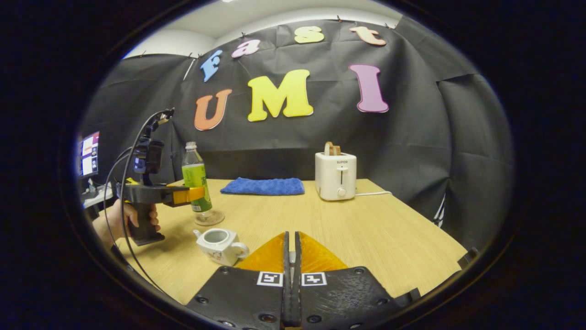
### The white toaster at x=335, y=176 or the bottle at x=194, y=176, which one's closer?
the bottle

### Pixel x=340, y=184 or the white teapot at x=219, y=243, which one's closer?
the white teapot at x=219, y=243

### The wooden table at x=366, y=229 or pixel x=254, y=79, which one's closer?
the wooden table at x=366, y=229

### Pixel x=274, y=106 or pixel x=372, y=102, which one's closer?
pixel x=372, y=102

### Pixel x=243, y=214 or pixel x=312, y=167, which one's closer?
pixel x=243, y=214

